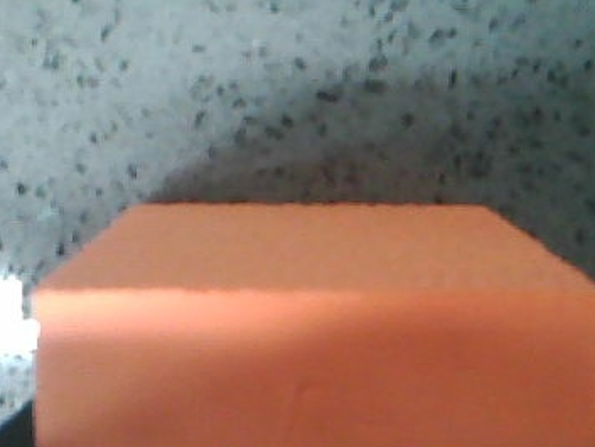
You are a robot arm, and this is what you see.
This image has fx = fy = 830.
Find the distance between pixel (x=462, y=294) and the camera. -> approximately 8.2 centimetres
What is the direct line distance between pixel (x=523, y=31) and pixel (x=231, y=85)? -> approximately 5.1 centimetres
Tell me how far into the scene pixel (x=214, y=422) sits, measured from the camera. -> approximately 8.4 centimetres
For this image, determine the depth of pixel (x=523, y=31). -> approximately 14.0 centimetres
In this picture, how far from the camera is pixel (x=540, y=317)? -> approximately 8.3 centimetres
